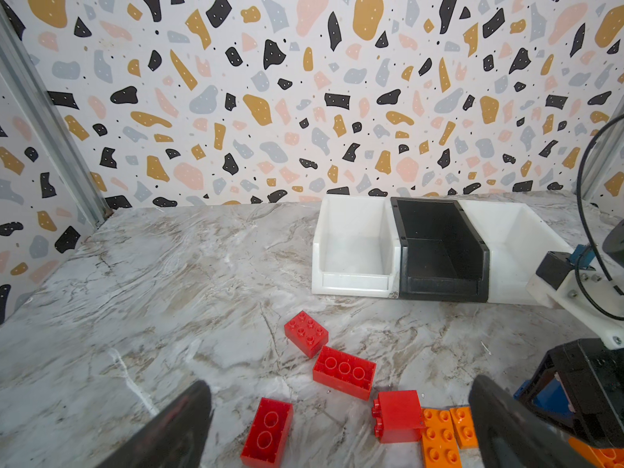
Given the location of the black bin at (444, 233), what camera-frame translation (left/right, up/down, forward/back) would bring the white container at (356, 238) to it?
A. left 165 mm, up 9 mm, back 13 mm
B. right 165 mm, up 9 mm, back 13 mm
B
From what you can see, is the white container at (356, 238) too wide to fit between fingers opened to 50 mm?
A. No
B. Yes
B
